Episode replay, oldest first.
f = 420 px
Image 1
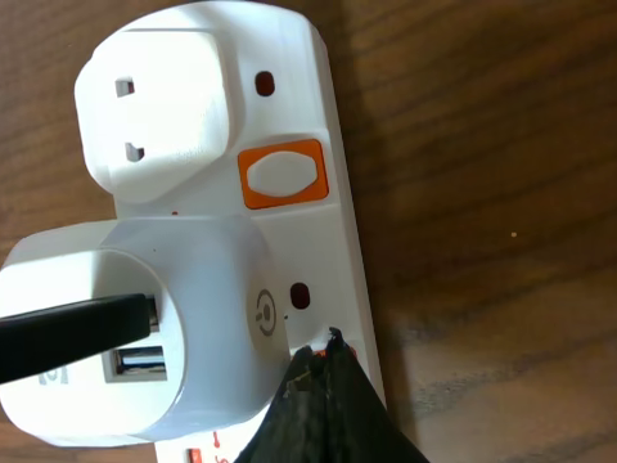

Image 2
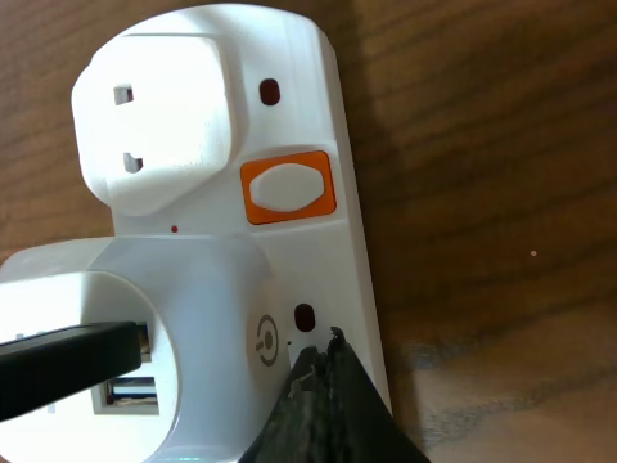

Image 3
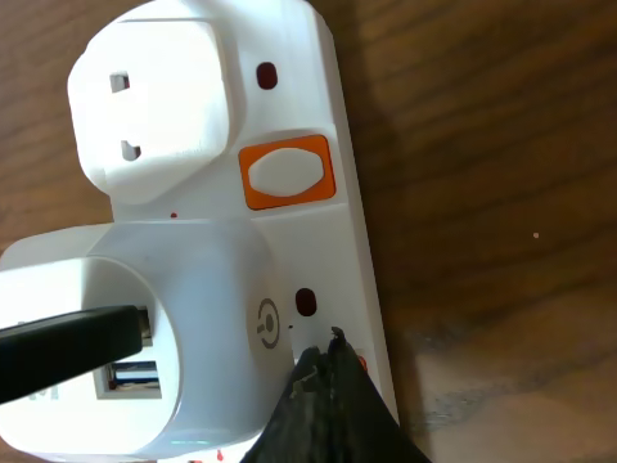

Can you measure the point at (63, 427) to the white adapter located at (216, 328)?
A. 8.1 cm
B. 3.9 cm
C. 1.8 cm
B.
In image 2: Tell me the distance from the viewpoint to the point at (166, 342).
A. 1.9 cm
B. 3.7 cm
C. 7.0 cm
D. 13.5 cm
C.
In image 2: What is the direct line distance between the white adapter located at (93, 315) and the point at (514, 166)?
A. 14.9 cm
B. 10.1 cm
B.
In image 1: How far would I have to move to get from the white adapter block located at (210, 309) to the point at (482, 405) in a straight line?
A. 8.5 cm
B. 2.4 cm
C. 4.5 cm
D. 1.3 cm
A.
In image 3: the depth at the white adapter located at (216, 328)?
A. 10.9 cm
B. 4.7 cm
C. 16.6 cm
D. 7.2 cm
D.
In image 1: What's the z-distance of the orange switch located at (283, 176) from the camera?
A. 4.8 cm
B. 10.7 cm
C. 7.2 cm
B.
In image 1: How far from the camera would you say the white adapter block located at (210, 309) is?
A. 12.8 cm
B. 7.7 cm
B.
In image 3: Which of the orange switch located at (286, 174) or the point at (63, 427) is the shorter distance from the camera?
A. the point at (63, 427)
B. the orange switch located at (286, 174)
A.
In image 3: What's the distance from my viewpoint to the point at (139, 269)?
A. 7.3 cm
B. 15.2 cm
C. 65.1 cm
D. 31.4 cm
A.
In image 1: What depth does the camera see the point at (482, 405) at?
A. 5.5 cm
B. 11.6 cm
B.
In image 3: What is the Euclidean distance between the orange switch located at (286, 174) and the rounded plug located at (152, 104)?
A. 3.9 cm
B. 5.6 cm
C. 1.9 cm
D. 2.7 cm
A.
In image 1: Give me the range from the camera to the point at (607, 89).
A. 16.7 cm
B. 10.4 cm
B.
